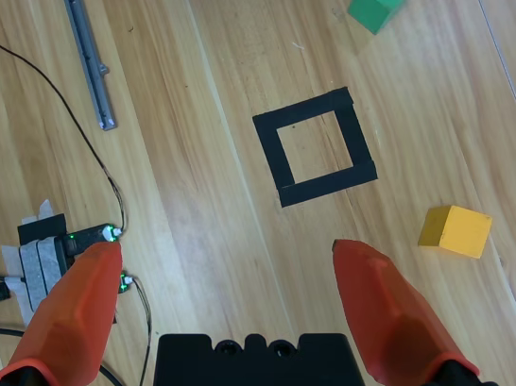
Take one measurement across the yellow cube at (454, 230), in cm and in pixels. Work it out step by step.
True size ~ 4.1 cm
Edge pixels: (450, 251), (460, 207)
Size in the image = sqrt((460 - 450)**2 + (251 - 207)**2) = 45 px
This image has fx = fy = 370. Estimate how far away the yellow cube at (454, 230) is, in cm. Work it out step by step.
Distance = focal length * true size / size in the image = 370 * 4.1 / 45 = 33.7 cm
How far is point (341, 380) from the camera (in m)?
0.072
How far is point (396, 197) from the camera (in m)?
0.377
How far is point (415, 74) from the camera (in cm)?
37.9
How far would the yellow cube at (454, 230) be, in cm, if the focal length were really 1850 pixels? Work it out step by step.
Distance = focal length * true size / size in the image = 1850 * 4.1 / 45 = 168.6 cm
